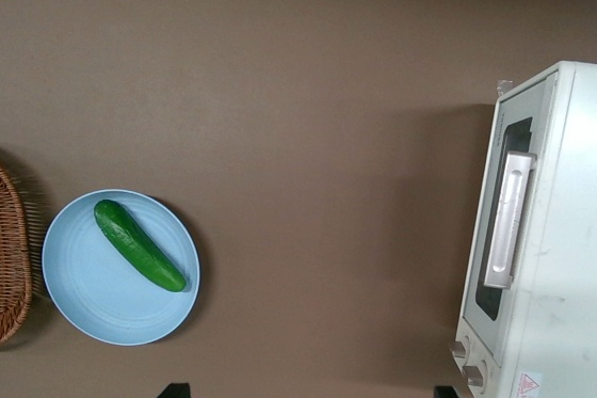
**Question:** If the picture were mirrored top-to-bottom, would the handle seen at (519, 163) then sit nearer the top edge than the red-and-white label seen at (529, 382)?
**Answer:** no

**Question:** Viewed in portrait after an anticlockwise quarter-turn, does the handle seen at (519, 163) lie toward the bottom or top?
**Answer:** top

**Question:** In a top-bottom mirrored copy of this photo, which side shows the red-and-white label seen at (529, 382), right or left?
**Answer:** right

